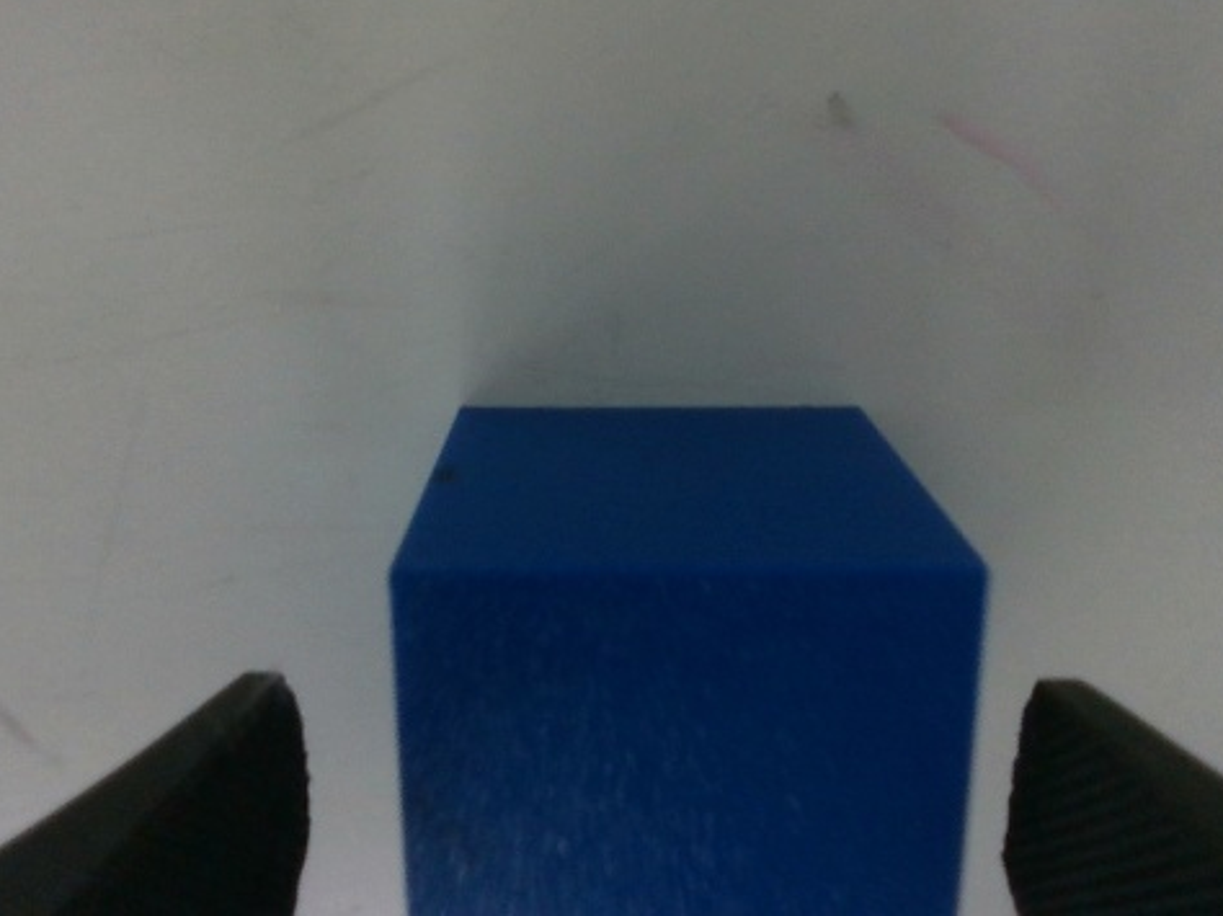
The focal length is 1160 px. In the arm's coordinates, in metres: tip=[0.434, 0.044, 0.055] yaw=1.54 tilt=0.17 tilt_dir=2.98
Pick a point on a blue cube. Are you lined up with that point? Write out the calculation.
Blue cube: pixel (682, 630)
Going straight down, the gripper lands at: (653, 772)
Gap right in the image ≈ 0.001 m
Gap up in the image ≈ 0.020 m
Image right, in the arm's axes = (cos(yaw), sin(yaw)) = (cos(1.54), sin(1.54)) = (0.031, 1.000)
Image up, in the arm's axes = (-sin(yaw), cos(yaw)) = (-1.000, 0.031)
Move = gap right × image right + gap up × image up = 0.001 × (0.031, 1.000) + 0.020 × (-1.000, 0.031) = (-0.020, 0.002) m
New position = tip + move = (0.434, 0.044) + (-0.020, 0.002) = (0.414, 0.046) m
Length of the move = √((-0.020)² + 0.002²) = 0.02010 m
Lined up (within 0.02 m)? 0.02010 ≥ 0.02, so no
